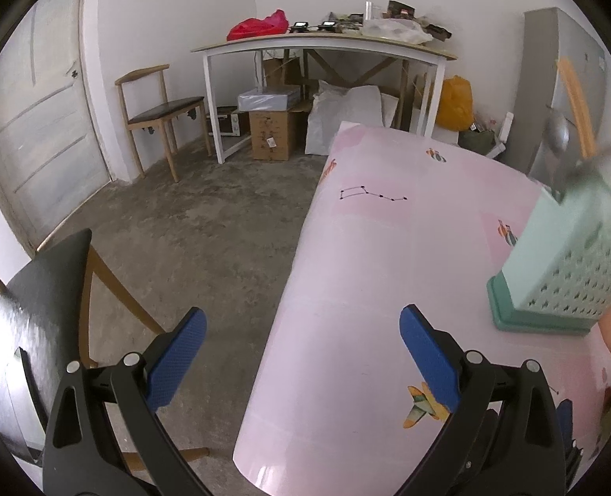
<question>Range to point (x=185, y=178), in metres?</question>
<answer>Approx. 1.200 metres.</answer>
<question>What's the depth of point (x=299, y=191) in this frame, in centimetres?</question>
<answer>Approx. 110.3 centimetres.</answer>
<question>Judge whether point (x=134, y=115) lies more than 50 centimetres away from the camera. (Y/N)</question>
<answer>Y.</answer>
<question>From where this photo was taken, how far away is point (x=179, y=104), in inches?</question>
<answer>Approx. 40.4 inches.</answer>
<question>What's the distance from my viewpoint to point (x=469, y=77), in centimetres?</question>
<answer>Approx. 123.5 centimetres.</answer>
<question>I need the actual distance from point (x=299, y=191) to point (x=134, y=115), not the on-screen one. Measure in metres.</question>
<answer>Approx. 1.145 metres.</answer>
